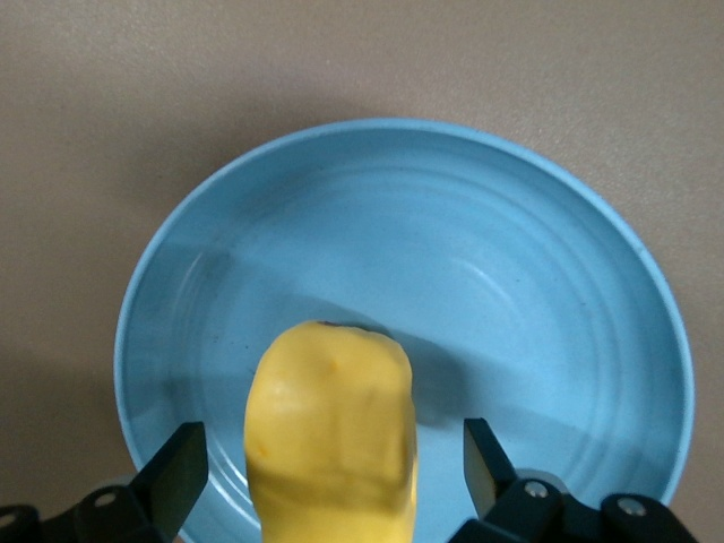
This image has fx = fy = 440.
[request] How far away from the viewer does the potato seen at (333, 431) sit? Measure in centimetres. Format: JSON
[reply] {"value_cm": 13.0}
[request] How far back from the lens is the surface at (468, 104)? Measure in centimetres. Format: JSON
[reply] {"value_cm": 14.2}
[request] Tell me how far into the scene the surface at (371, 26) sits, measured from the camera. Measure in centimetres. Format: JSON
[reply] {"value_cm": 14.1}
[request] Length of the straight line joining the surface at (468, 104) and the potato seen at (333, 431)? Measure in centimetres. Format: JSON
[reply] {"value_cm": 11.2}
[request] what depth is the surface at (655, 474) at
Measure in centimetres. Format: JSON
[reply] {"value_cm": 13.7}
[request] How much distance lies between the surface at (601, 299) and the surface at (371, 26), point to point? Measure in centimetres. Format: JSON
[reply] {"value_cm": 11.4}
